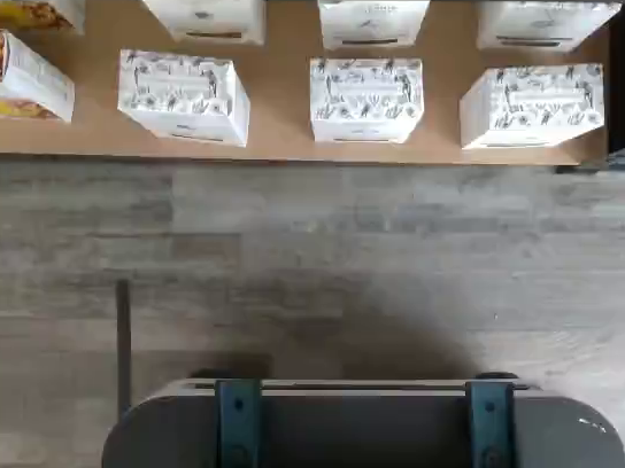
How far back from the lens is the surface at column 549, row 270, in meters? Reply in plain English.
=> The surface at column 549, row 270 lies at roughly 0.979 meters from the camera.
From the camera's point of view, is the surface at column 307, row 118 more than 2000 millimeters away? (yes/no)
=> No
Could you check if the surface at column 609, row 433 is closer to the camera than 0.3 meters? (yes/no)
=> No
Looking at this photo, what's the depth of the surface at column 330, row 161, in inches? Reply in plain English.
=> Along the camera's viewing axis, the surface at column 330, row 161 is 36.9 inches out.
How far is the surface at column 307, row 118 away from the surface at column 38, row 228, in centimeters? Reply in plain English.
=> The estimated distance from the surface at column 38, row 228 to the surface at column 307, row 118 is 42.1 centimeters.
